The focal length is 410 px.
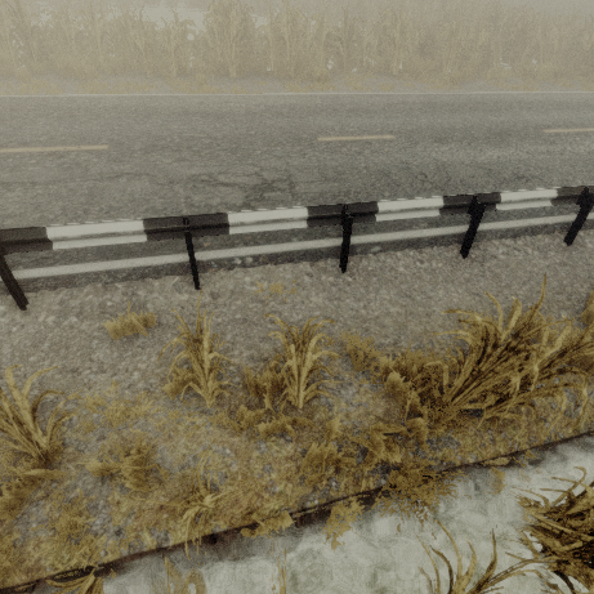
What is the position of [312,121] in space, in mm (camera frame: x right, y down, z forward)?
(411, -4023, 9878)

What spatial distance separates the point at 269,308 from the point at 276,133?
529 centimetres

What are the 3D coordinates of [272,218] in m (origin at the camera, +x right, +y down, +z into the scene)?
(-0.29, -0.99, 5.44)

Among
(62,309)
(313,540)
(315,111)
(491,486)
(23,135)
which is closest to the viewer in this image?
(313,540)

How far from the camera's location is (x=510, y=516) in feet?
12.5

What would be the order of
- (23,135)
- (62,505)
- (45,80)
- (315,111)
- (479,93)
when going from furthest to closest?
(479,93)
(45,80)
(315,111)
(23,135)
(62,505)

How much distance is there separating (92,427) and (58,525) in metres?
1.01

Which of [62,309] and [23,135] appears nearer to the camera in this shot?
[62,309]

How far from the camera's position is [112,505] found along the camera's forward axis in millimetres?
3507

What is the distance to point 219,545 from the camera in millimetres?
3458

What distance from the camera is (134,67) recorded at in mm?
13737

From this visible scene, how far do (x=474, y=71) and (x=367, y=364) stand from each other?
14432mm

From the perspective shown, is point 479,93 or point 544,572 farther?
point 479,93

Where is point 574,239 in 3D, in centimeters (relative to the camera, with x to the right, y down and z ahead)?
(463, -95, 660)

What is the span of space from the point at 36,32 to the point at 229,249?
1212 centimetres

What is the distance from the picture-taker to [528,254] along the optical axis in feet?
21.2

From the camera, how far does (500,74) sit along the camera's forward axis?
1447 cm

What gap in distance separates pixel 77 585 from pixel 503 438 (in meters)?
3.97

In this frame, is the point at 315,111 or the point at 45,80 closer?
the point at 315,111

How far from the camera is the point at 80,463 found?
11.2 ft

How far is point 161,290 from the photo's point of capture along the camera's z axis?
554cm

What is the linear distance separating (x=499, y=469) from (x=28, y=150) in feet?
29.8

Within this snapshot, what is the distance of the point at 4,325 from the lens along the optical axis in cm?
503
